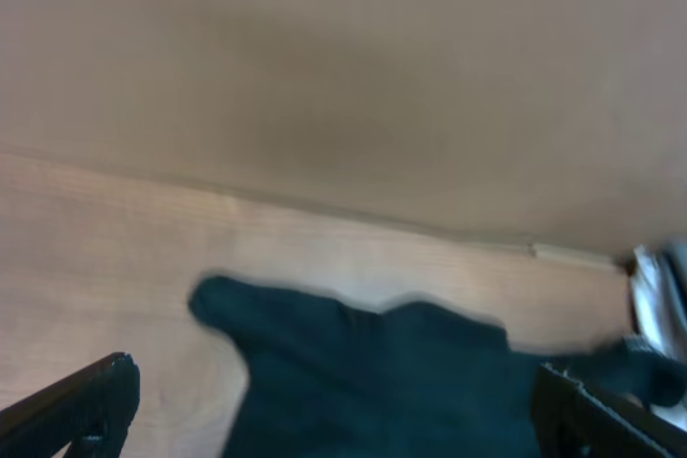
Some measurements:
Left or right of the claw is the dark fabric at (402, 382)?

Right.

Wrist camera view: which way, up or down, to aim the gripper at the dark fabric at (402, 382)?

Down.

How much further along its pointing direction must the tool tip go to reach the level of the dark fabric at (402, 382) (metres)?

0.273 m.

